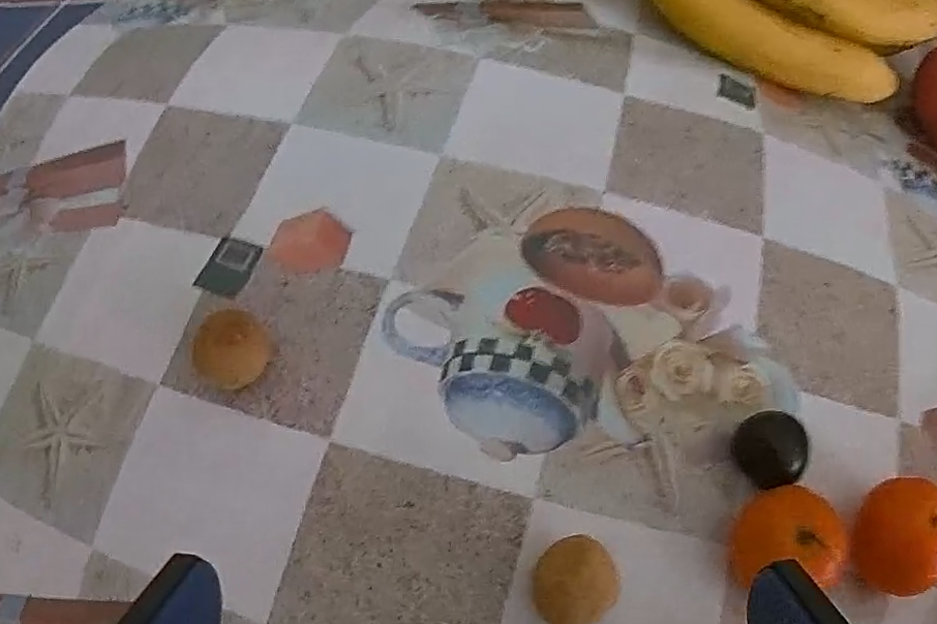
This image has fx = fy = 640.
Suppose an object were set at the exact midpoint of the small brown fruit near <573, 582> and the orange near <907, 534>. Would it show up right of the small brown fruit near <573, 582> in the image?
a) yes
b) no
a
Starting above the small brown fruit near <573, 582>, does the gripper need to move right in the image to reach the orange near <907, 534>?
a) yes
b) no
a
